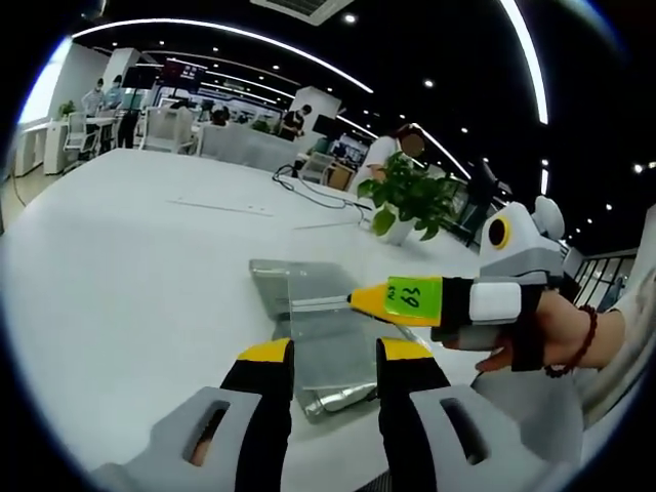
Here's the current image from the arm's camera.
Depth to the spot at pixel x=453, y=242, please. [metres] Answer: About 1.551 metres.
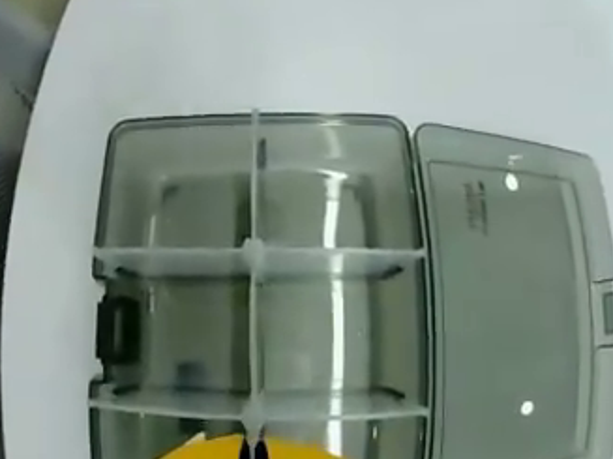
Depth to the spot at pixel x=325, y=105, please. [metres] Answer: About 0.199 metres.
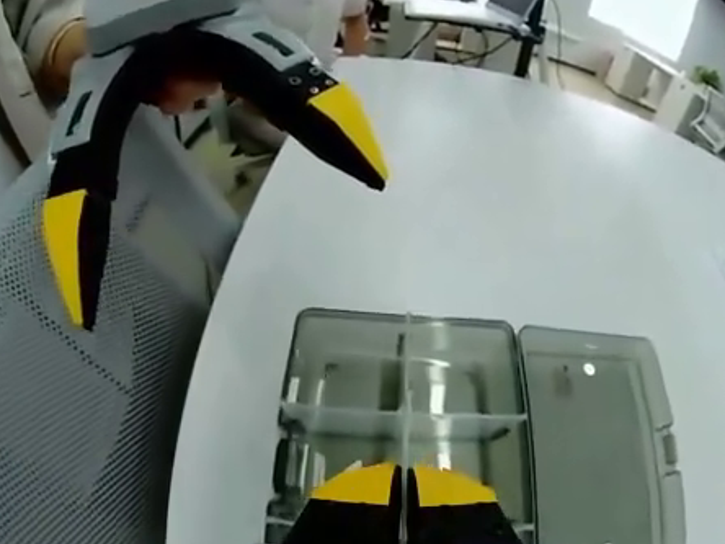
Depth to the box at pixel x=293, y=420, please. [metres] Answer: About 0.152 metres.
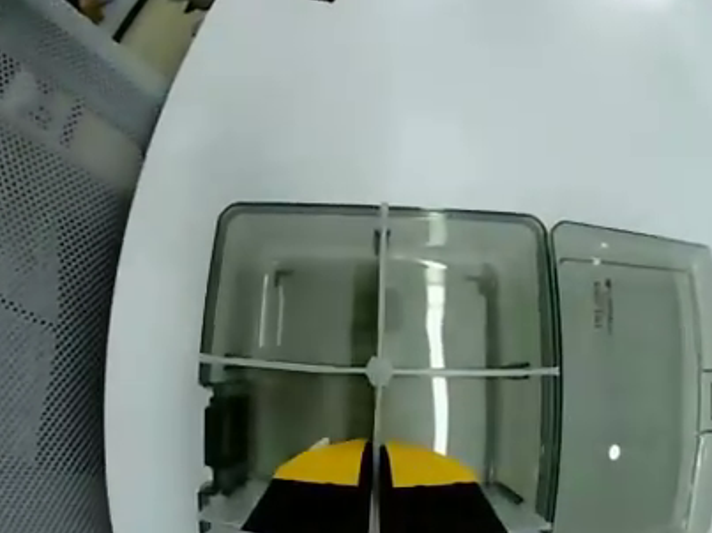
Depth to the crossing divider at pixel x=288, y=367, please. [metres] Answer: About 0.149 metres.
